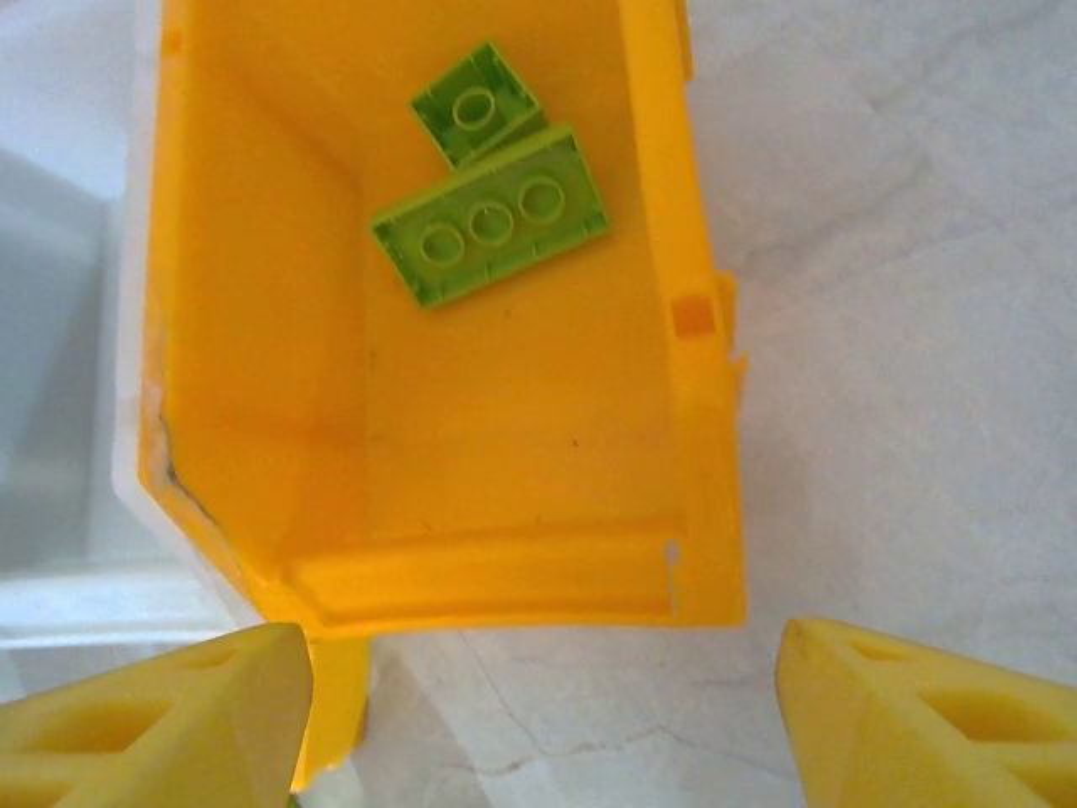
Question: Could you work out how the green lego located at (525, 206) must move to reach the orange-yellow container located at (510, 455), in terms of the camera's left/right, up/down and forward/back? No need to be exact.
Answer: 0 cm left, 7 cm down and 1 cm forward

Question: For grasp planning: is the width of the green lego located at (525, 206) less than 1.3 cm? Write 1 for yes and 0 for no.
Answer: 0

